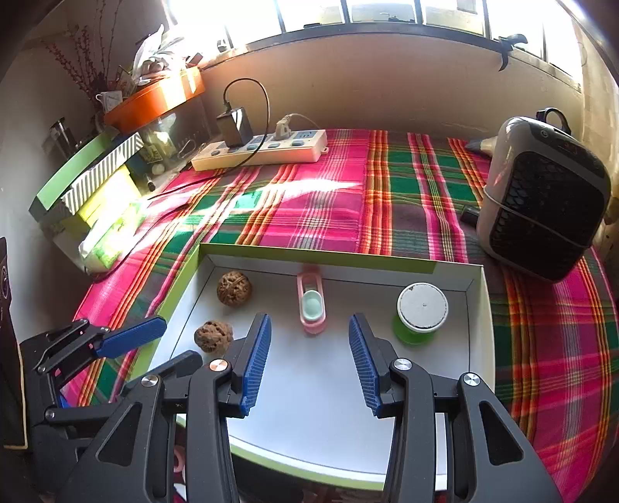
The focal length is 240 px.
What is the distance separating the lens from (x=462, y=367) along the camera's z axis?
0.127 meters

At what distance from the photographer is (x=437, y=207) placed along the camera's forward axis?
0.230 m

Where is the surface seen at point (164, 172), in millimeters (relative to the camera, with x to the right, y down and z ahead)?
(-336, -205, 460)

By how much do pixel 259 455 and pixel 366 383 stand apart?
80 mm

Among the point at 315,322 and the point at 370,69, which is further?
the point at 370,69

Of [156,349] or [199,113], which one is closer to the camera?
[156,349]

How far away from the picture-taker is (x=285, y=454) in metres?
0.116

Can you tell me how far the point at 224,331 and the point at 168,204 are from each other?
297mm

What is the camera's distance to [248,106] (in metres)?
0.469

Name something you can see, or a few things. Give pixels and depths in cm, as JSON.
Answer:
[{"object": "shallow white box", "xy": [478, 310], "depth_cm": 13.2}, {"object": "white-topped green spool", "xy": [420, 312], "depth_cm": 13.1}, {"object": "pink clip", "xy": [312, 306], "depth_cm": 15.9}]

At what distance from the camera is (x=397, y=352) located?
14.7 cm

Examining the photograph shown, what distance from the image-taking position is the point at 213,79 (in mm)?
427

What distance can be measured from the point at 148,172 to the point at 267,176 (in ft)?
1.264

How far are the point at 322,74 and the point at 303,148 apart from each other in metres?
0.225

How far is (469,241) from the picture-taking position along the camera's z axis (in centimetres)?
19.0

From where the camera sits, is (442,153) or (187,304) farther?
(442,153)

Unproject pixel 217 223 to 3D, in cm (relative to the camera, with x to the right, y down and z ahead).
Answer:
(-11.2, -4.4, 27.8)

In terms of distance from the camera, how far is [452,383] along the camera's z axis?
68 millimetres
